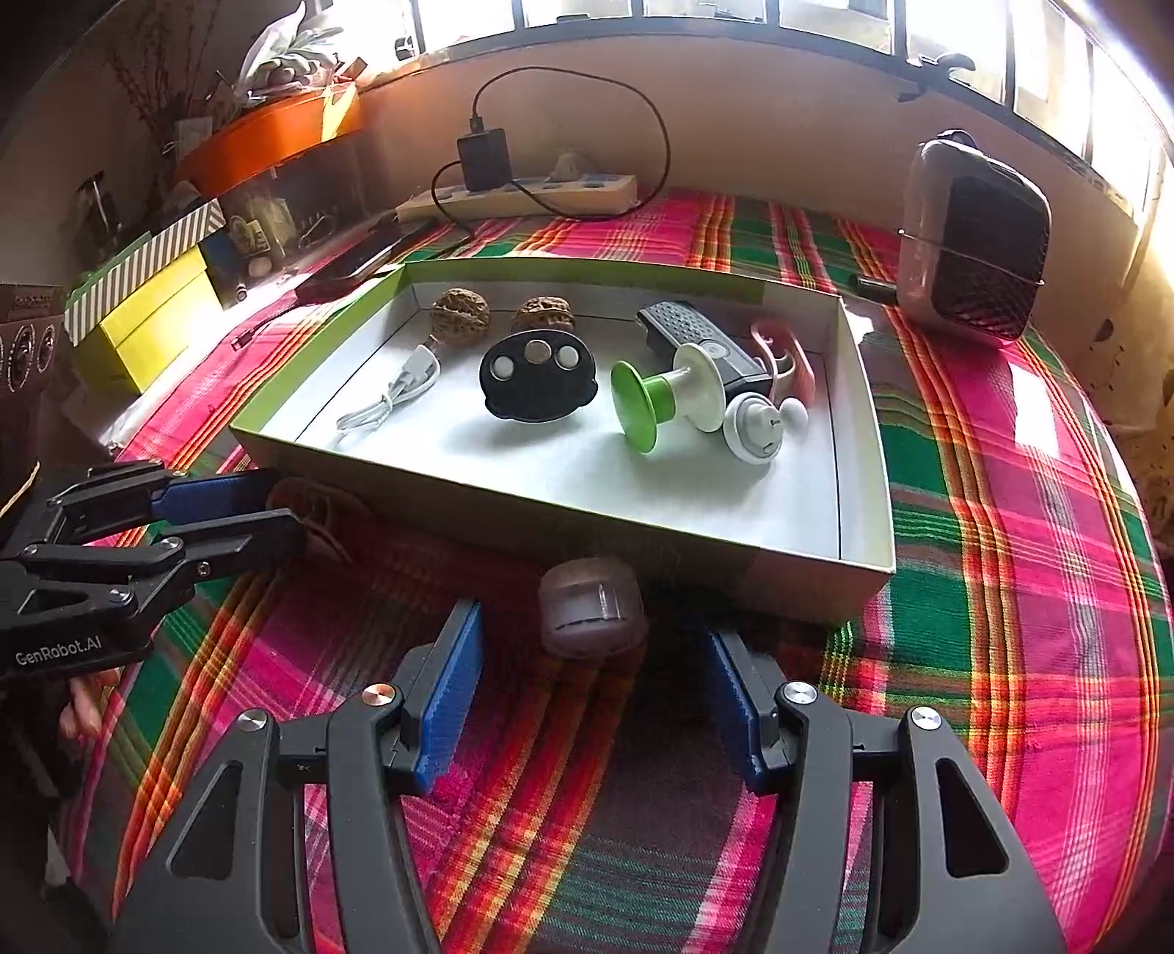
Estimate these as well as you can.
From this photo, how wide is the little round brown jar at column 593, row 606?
About 1 inch.
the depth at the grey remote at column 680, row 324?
About 7 inches.
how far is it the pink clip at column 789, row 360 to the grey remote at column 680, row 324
About 2 inches.
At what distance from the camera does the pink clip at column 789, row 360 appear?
About 7 inches.
